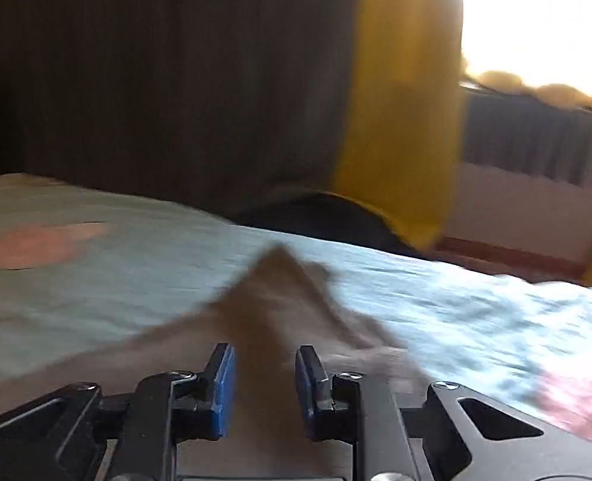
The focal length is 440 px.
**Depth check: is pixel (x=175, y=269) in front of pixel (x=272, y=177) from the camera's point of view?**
yes

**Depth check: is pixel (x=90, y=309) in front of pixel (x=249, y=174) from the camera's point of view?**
yes

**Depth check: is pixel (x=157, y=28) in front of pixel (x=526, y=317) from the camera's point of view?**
no

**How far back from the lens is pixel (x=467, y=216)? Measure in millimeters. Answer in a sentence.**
The camera is 1287 millimetres from pixel (x=467, y=216).

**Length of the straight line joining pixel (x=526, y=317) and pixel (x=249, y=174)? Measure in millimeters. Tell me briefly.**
approx 935 millimetres

